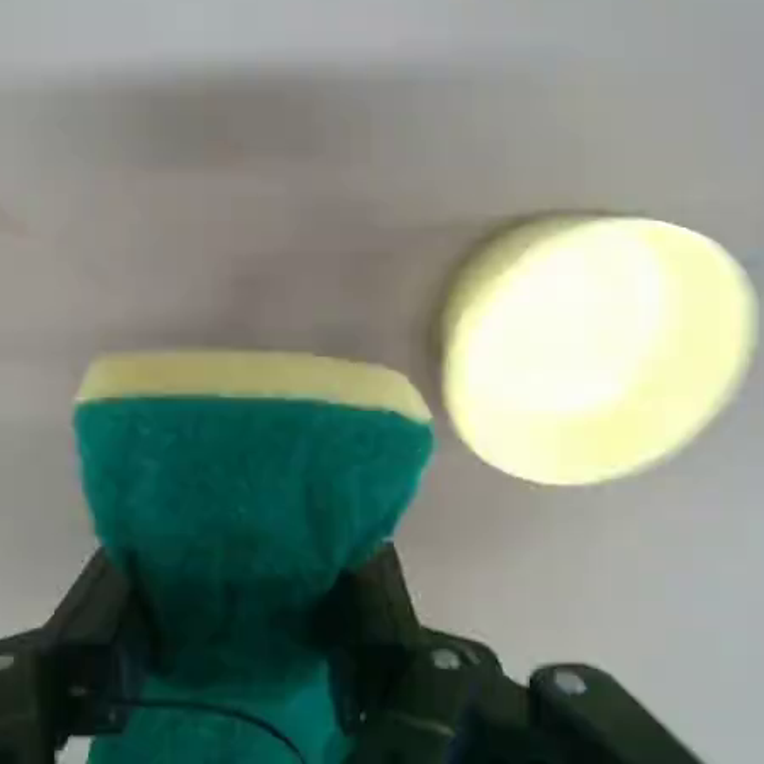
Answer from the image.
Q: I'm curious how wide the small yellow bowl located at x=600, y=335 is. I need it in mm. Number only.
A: 124
